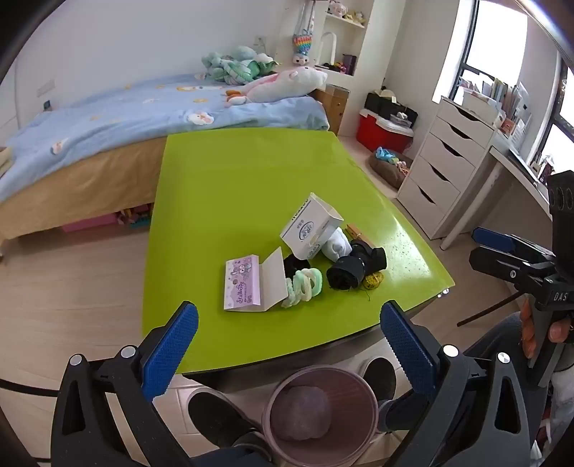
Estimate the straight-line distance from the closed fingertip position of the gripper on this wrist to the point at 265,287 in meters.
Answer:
0.11

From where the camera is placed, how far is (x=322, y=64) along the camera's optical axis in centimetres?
131.2

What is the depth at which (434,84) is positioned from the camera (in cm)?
109.7

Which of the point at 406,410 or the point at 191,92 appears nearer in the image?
the point at 406,410

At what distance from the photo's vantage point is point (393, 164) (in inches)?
51.46

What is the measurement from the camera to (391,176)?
128.0 centimetres

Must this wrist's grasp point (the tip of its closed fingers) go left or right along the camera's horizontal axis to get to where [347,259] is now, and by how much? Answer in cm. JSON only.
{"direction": "right", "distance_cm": 6.9}

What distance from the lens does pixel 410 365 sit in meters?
0.07

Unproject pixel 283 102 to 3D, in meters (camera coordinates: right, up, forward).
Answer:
(-0.021, 0.463, 0.624)

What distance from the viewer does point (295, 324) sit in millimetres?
226

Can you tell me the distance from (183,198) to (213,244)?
11.7 cm

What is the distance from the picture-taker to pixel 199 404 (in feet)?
1.25

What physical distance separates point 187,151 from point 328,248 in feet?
1.29

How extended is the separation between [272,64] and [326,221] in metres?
1.32

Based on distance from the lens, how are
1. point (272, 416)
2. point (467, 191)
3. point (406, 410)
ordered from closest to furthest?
point (406, 410) < point (272, 416) < point (467, 191)

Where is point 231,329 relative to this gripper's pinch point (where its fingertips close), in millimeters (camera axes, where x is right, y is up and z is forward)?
(-59, -54, 80)

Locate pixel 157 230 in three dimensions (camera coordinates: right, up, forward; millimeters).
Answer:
(-195, 18, 285)

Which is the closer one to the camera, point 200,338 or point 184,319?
point 184,319

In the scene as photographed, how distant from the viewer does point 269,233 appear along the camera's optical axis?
309mm

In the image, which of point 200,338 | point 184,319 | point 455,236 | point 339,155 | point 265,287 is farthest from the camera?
point 455,236

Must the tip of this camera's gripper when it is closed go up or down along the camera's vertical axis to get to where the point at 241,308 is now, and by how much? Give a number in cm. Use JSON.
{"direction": "down", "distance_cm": 3.2}

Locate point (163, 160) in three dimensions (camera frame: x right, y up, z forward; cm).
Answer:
(-28.3, 18.4, 41.0)

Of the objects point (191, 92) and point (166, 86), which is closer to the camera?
point (191, 92)

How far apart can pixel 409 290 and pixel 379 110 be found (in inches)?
68.02

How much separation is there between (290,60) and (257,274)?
1593 millimetres

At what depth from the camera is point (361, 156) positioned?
5.013ft

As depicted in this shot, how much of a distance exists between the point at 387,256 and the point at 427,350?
27.6 centimetres
